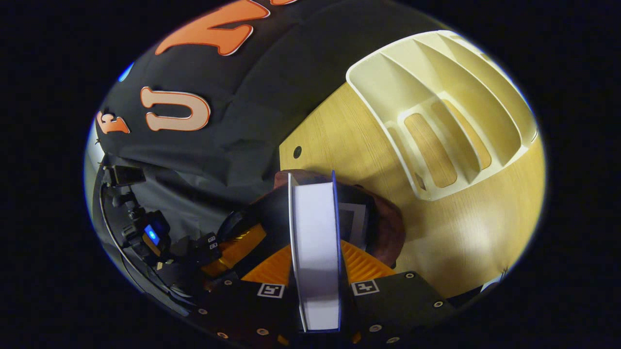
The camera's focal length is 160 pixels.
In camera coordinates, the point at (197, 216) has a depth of 0.531 meters.
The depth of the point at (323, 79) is 0.405 meters.
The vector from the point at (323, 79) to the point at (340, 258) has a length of 0.526 meters.
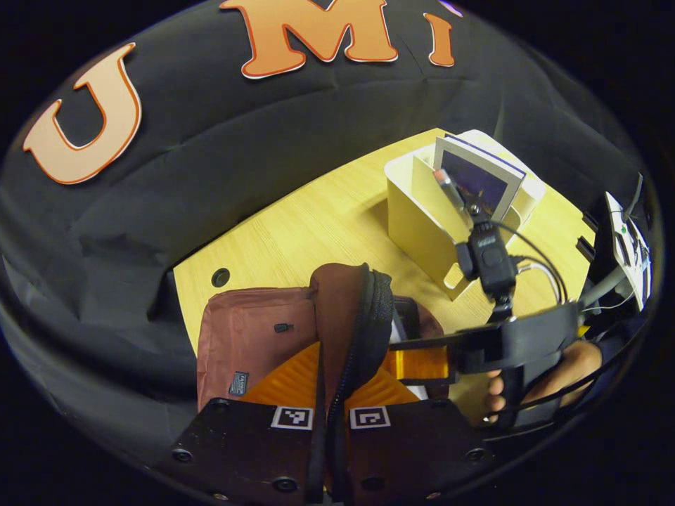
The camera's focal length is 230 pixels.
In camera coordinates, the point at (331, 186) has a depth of 0.619 meters.
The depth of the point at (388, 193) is 0.383 meters.
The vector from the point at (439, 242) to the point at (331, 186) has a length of 0.392 meters.
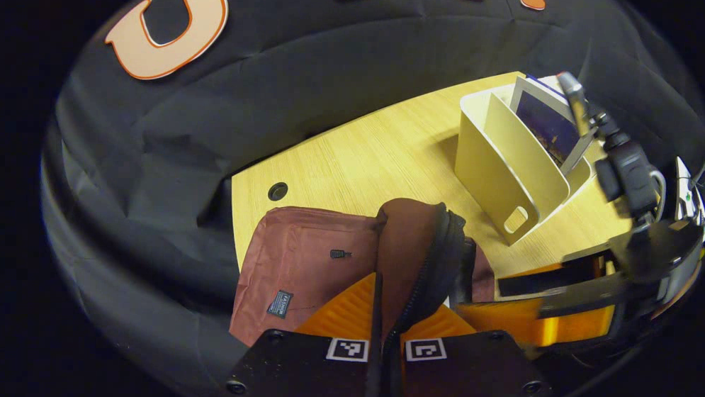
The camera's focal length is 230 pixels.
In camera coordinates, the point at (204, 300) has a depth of 0.438 meters.
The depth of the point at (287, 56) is 0.336 meters.
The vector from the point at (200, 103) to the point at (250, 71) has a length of 0.135 meters.
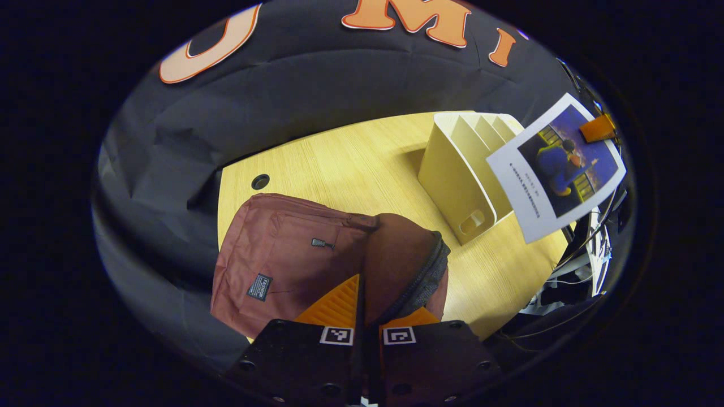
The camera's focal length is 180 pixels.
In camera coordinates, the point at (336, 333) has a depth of 0.063 meters.
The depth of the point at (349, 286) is 0.120 meters.
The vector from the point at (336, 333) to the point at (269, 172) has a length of 0.504 meters.
